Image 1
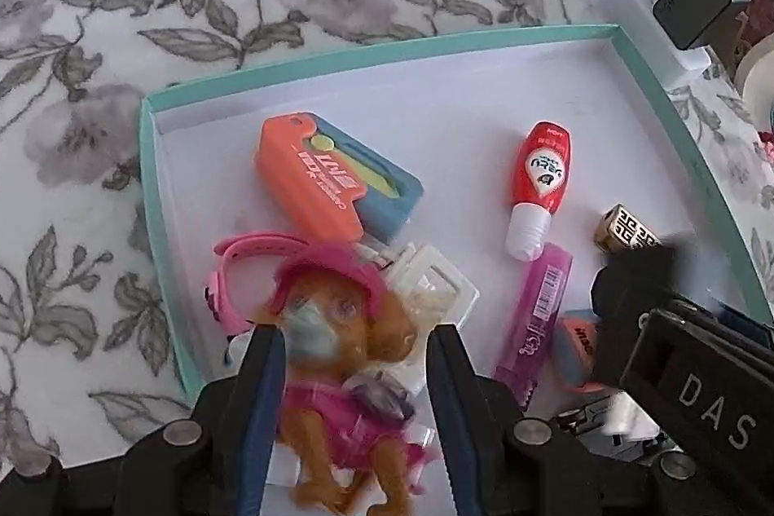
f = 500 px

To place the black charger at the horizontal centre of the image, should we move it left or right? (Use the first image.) left
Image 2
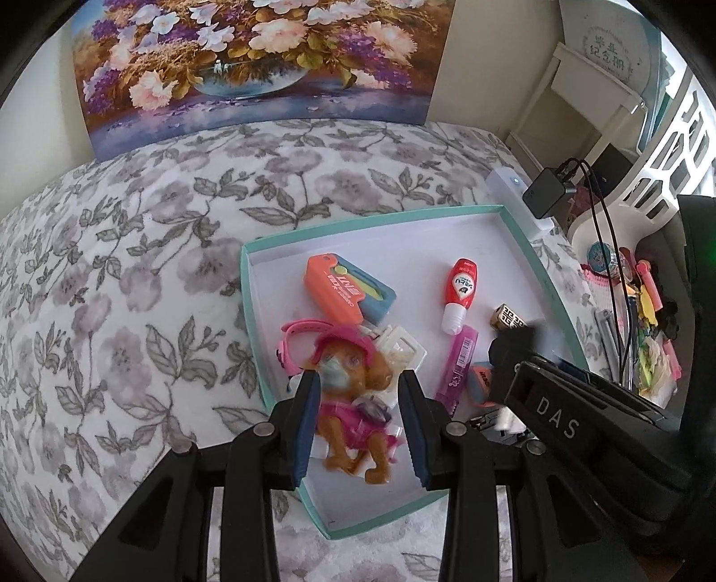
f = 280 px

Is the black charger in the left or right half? right
